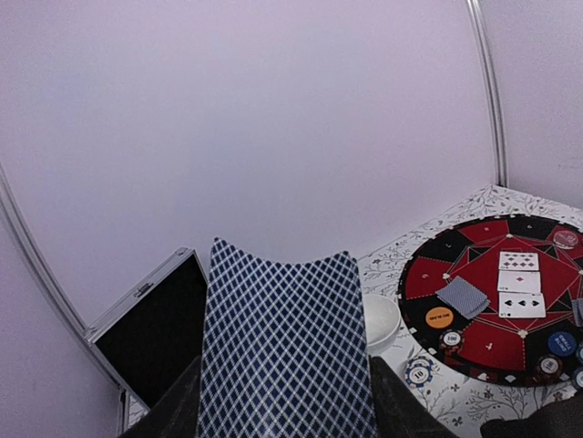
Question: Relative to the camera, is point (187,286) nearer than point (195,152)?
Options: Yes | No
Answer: Yes

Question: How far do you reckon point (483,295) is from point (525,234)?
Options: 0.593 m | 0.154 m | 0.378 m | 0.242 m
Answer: 0.242 m

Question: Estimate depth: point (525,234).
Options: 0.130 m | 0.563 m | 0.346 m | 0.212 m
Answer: 0.563 m

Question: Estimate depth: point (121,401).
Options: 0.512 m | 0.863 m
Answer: 0.512 m

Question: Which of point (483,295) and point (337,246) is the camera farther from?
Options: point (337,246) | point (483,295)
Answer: point (337,246)

